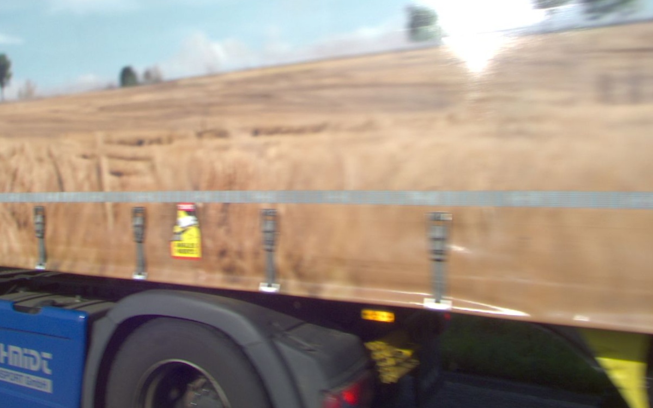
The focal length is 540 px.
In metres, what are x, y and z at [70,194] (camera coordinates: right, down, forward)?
(-1.26, -0.04, 2.50)

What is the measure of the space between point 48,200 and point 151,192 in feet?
2.14

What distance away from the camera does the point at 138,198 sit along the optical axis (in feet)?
7.68

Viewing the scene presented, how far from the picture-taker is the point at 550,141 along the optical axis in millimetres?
2198

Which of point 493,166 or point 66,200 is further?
point 66,200

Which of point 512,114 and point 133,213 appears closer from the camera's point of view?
point 512,114

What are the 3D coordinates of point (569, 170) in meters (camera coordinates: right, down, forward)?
(0.94, -0.13, 2.26)

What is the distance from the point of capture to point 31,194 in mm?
2693

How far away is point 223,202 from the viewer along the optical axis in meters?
2.19

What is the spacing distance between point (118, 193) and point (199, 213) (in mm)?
434

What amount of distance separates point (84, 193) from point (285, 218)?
3.24 feet

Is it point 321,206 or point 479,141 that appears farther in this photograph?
point 479,141

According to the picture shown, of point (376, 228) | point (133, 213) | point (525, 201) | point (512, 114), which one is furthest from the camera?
point (133, 213)

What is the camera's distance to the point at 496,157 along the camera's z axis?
82.2 inches

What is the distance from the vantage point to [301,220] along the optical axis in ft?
8.42

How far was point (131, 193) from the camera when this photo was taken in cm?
239

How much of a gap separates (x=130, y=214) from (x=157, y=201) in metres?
0.59

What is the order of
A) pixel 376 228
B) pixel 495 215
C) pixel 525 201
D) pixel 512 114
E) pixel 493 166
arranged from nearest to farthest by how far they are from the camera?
pixel 525 201, pixel 495 215, pixel 493 166, pixel 512 114, pixel 376 228

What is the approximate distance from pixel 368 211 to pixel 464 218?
36 centimetres

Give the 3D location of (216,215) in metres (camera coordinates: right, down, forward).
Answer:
(-0.56, 0.05, 2.66)

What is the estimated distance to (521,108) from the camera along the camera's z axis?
7.50 ft

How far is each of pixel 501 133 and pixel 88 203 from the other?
1884 millimetres

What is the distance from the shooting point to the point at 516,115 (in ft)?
7.43
